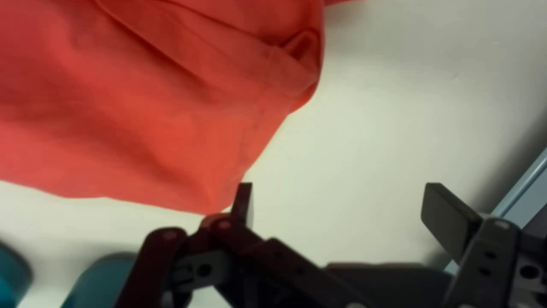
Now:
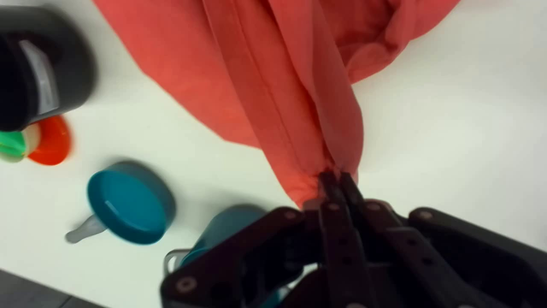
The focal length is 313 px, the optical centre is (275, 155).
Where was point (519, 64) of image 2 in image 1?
[374, 83]
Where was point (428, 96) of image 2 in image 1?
[292, 121]
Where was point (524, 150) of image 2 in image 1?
[391, 164]
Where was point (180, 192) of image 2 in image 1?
[34, 255]
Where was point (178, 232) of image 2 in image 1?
[43, 292]
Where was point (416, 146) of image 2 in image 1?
[289, 171]
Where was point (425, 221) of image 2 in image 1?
on the gripper
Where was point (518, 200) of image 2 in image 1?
[391, 208]
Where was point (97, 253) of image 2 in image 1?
out of view
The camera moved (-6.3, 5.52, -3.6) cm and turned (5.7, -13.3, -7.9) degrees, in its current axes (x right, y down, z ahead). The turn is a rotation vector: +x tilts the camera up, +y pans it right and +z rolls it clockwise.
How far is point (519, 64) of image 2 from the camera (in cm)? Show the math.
In image 1: (374, 83)
Lens distortion: small
Corrected for the turn = (374, 83) rotated by (-5.7, 13.3, 7.9) degrees = (467, 130)
Parallax in y = 130 − 64 = 66 px
Pixels from centre = 130 − 155 = -25 px
Depth = (focal length × move down − pixels from centre × move ahead) ÷ parallax = (313 × 5.52 − (-25) × (-3.6)) ÷ 66 = (1727.76 − 90) ÷ 66 = 1637.76 ÷ 66 = 24.8 cm
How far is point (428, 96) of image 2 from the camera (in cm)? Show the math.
In image 1: (292, 121)
Lens distortion: small
Corrected for the turn = (292, 121) rotated by (-5.7, 13.3, 7.9) degrees = (369, 159)
Parallax in y = 159 − 96 = 63 px
Pixels from centre = 159 − 155 = 4 px
Depth = (focal length × move down − pixels from centre × move ahead) ÷ parallax = (313 × 5.52 − 4 × (-3.6)) ÷ 63 = (1727.76 − (-14.4)) ÷ 63 = 1742.16 ÷ 63 = 27.7 cm
